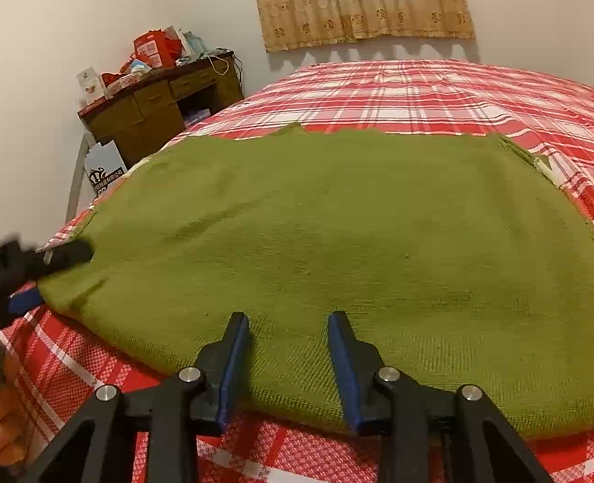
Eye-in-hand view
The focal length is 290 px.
Is point (314,187) nearer the camera than point (325,36), or is it the reverse?
Point (314,187)
Can you tell how far point (456,94) is from the camera (millimeters)? A rough figure will do.
Around 381 mm
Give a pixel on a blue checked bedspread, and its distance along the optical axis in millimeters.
Not in this picture
